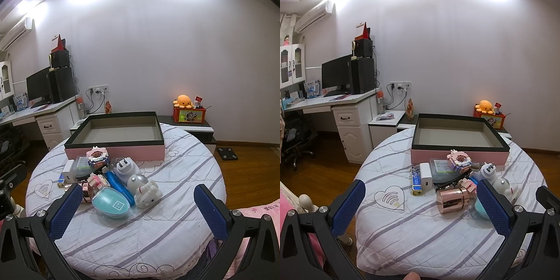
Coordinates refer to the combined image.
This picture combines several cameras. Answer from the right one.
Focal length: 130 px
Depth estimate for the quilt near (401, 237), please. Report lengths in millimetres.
184 millimetres
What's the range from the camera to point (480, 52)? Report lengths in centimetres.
111.6 centimetres
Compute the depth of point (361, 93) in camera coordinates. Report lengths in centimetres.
119.2 centimetres
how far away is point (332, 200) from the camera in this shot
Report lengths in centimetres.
94.2 centimetres
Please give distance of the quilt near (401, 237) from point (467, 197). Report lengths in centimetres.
14.0 centimetres
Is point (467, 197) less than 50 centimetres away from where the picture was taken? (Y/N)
Y
